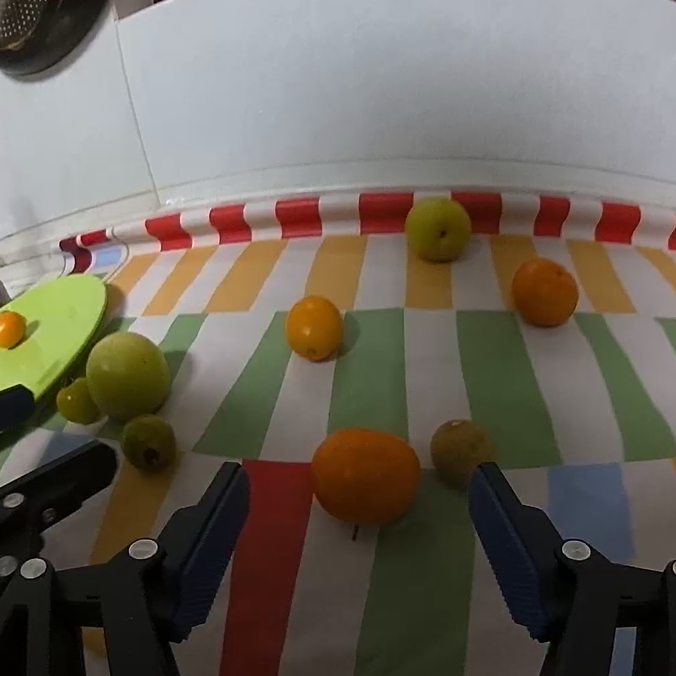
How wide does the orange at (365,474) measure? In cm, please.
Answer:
About 3.9 cm.
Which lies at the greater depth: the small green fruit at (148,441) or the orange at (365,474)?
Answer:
The small green fruit.
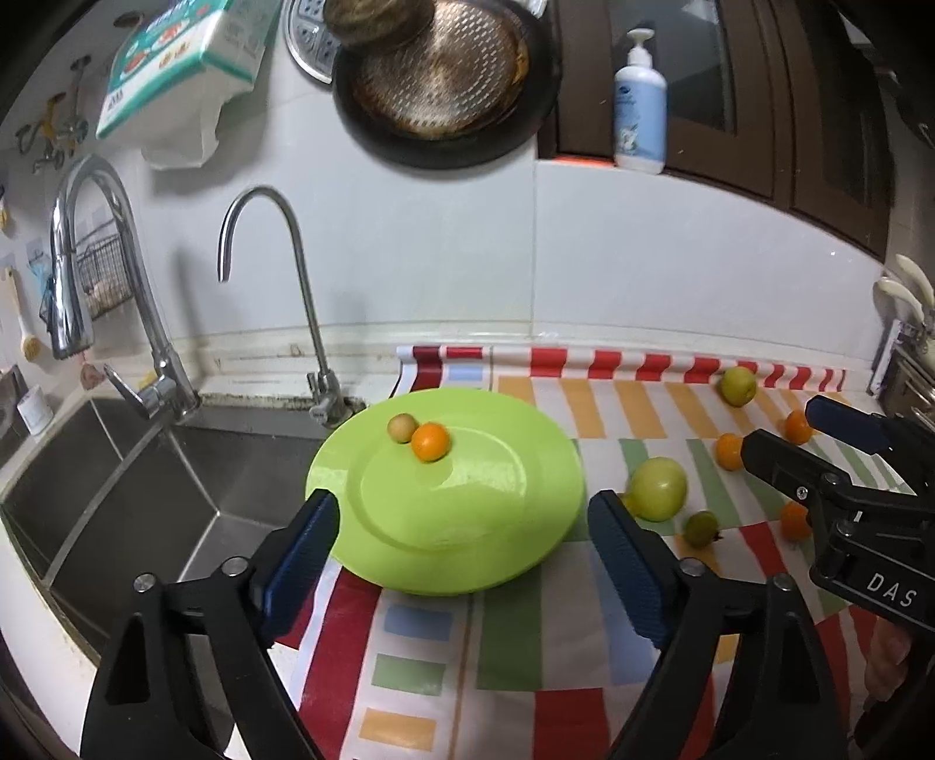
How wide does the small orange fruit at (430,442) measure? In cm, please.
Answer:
About 3.2 cm.
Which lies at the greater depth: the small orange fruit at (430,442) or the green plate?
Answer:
The small orange fruit.
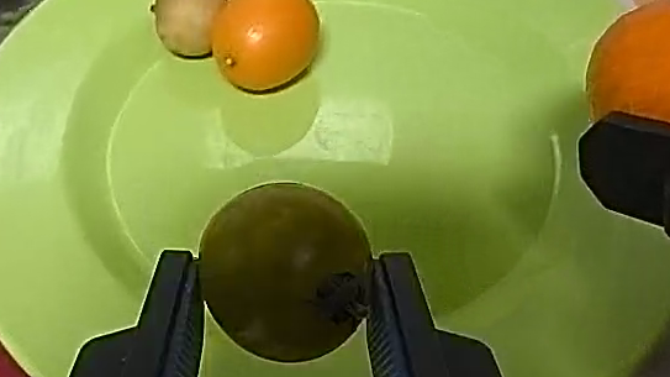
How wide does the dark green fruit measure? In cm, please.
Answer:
About 2.6 cm.
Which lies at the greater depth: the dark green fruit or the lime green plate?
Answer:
The lime green plate.
